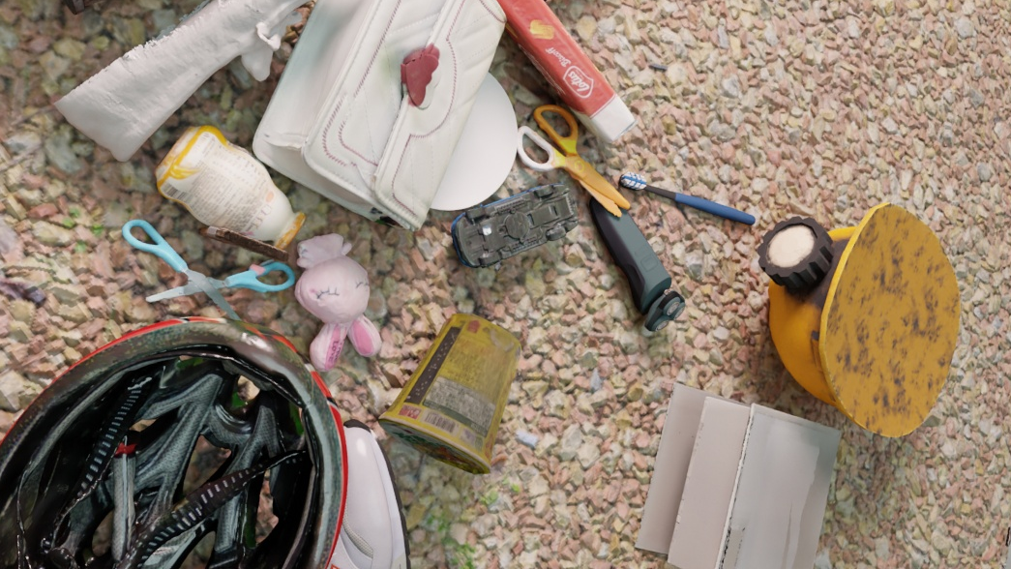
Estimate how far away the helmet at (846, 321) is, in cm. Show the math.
Edge pixels: (882, 203), (882, 436)
Real size parallel to the image plane ≈ 23.2 cm
Size in the image = 436 - 203 = 233 px
Focal length ≈ 890 px
Distance = focal length · real size / size in the image = 890 · 23.2 / 233 = 88.6 cm
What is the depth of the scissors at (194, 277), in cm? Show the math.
Edge pixels: (121, 228), (294, 282)
Real size parallel to the image plane ≈ 13.4 cm
Size in the image = √((294 - 121)² + (282 - 228)²) = 181 px
Distance = focal length · real size / size in the image = 890 · 13.4 / 181 = 65.9 cm
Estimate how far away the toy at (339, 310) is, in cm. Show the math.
Edge pixels: (303, 240), (334, 367)
Real size parallel to the image plane ≈ 10.3 cm
Size in the image = √((334 - 303)² + (367 - 240)²) = 131 px
Distance = focal length · real size / size in the image = 890 · 10.3 / 131 = 70.0 cm
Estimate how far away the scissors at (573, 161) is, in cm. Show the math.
Edge pixels: (517, 143), (630, 206)
Real size parallel to the image plane ≈ 11.8 cm
Size in the image = √((630 - 517)² + (206 - 143)²) = 129 px
Distance = focal length · real size / size in the image = 890 · 11.8 / 129 = 81.4 cm
